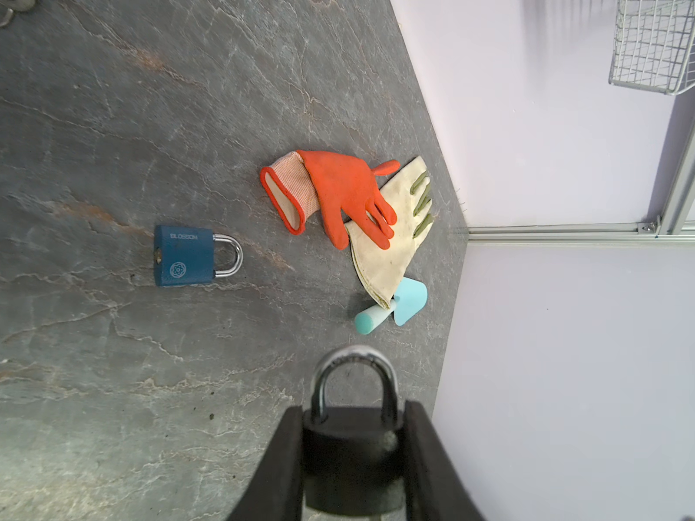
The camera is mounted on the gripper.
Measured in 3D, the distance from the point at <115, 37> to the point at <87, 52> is 1.9 centimeters.
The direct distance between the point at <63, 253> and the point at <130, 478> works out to 14.1 centimeters.
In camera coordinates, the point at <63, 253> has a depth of 16.2 centimeters.
